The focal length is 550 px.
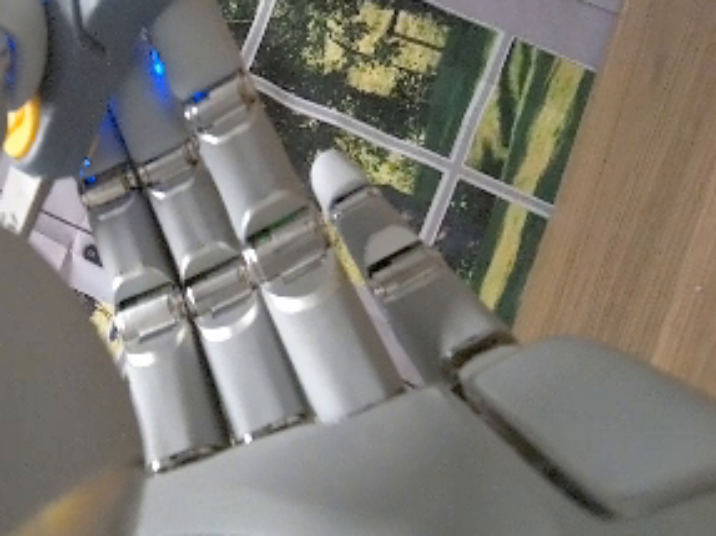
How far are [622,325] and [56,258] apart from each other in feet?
1.326

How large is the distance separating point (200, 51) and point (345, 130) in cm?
38.8

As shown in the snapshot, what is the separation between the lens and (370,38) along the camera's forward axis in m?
0.513

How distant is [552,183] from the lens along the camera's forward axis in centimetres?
53.8

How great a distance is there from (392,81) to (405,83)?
11mm

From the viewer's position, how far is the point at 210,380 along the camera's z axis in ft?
0.387

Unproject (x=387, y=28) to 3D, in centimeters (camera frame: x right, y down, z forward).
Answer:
(1.9, -19.1, 51.5)

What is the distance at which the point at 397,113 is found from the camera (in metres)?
0.515

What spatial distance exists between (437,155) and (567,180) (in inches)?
4.02

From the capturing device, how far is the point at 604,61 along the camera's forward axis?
540 millimetres

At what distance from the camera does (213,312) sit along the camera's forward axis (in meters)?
0.119

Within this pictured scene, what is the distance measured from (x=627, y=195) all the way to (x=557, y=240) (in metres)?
0.075

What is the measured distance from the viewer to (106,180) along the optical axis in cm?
12.5

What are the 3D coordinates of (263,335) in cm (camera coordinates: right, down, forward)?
(-2.1, 1.3, 11.8)

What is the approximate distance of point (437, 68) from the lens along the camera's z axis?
1.715ft

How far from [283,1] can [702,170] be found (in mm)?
327

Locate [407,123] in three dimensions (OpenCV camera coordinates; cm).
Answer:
(3.6, -11.5, 51.6)

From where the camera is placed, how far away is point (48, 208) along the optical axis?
0.423 meters
